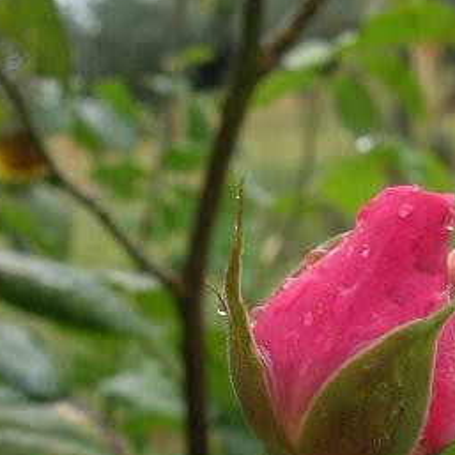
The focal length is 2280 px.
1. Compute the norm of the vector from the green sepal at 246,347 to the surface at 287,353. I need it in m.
0.004 meters
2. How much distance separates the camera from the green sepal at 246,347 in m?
0.204 meters
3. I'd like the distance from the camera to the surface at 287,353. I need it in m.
0.205 meters
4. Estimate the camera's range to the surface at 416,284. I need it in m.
0.202 meters
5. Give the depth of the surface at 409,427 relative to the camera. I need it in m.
0.205 meters
